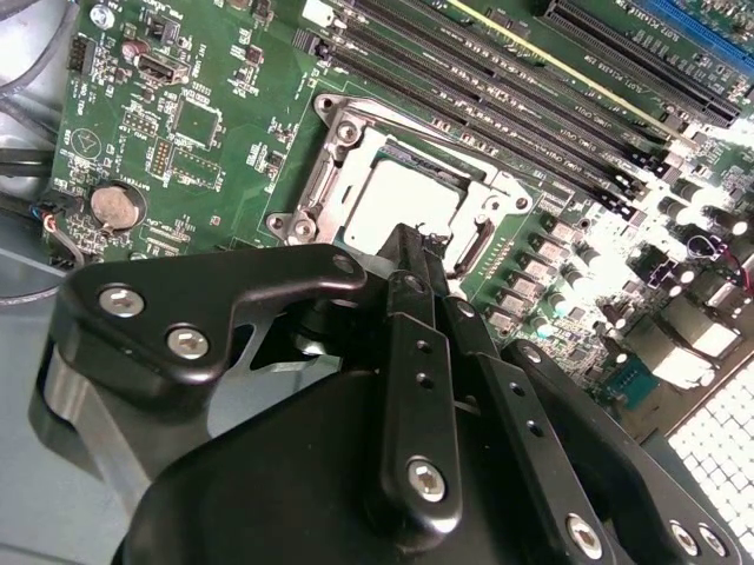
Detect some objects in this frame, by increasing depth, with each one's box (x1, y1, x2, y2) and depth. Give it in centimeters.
black memory slot: [353, 0, 656, 151], 17.3 cm
black memory slot: [349, 26, 636, 157], 17.5 cm
black memory slot: [542, 0, 741, 127], 17.7 cm
black memory slot: [332, 51, 603, 198], 18.5 cm
green motherboard: [53, 0, 754, 385], 19.0 cm
black memory slot: [359, 44, 619, 184], 19.5 cm

